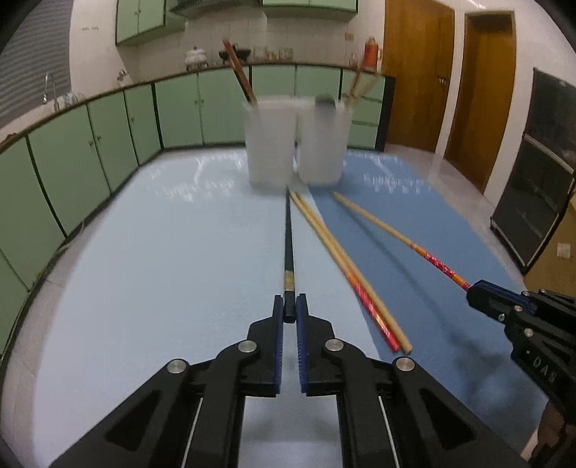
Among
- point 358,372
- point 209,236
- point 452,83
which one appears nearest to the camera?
point 358,372

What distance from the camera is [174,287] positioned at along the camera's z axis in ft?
0.624

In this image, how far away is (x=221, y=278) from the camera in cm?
20.2

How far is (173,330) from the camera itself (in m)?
0.157

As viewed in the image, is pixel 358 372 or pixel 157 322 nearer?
pixel 358 372

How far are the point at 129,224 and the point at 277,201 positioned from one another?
0.686 feet

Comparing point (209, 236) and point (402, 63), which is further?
point (402, 63)

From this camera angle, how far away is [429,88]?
1811mm

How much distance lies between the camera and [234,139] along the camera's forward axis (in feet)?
6.265

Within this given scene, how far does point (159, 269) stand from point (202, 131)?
2.025 metres

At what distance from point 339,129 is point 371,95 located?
5.726 ft

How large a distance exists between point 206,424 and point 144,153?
217.1 cm

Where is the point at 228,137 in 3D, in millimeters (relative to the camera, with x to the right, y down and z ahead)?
(-532, -872, 1897)

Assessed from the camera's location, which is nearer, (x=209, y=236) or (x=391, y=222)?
(x=209, y=236)

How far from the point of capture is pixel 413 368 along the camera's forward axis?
5.9cm

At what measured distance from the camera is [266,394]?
6.1 cm

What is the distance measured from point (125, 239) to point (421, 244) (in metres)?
0.370

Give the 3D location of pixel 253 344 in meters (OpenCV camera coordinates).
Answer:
(-0.013, 0.040, 0.075)

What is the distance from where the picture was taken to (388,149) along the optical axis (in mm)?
2135

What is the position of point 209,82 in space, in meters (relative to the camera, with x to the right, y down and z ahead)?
(-0.666, -1.287, 1.553)

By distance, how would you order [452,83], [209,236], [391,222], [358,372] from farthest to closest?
[452,83] > [391,222] > [209,236] > [358,372]

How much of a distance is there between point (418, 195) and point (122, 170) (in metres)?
1.859

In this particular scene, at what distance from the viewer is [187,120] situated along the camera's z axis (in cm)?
177.6
